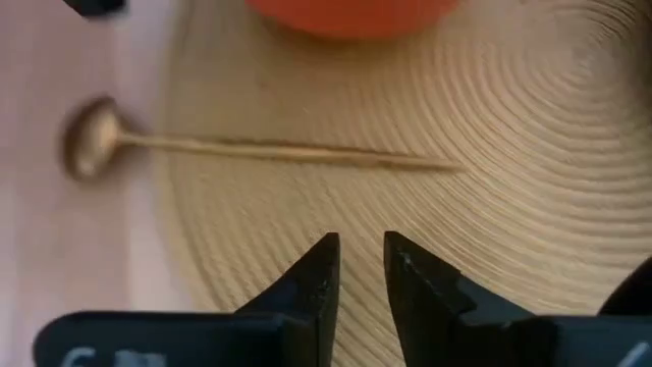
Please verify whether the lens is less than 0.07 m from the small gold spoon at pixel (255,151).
No

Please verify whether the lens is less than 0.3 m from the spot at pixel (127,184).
Yes

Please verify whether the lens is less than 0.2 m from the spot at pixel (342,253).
Yes

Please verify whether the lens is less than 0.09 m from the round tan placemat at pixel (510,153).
No

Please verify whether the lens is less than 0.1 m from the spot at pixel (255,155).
No

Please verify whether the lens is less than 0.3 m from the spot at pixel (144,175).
Yes

